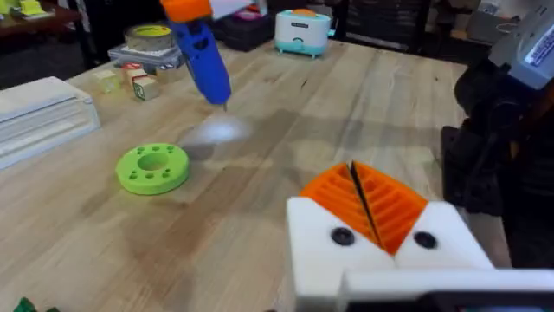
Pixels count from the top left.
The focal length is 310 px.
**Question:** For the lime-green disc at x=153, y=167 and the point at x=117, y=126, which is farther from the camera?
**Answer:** The point at x=117, y=126.

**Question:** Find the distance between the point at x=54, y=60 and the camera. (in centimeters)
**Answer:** Approximately 271.5 centimeters.

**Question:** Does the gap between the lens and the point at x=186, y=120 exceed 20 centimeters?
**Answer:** Yes.

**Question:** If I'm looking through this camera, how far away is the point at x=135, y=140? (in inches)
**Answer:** Approximately 18.6 inches.

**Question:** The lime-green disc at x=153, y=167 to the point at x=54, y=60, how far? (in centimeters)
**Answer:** Approximately 300.1 centimeters.

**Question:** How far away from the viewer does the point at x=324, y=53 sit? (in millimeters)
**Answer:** Approximately 833 millimeters.

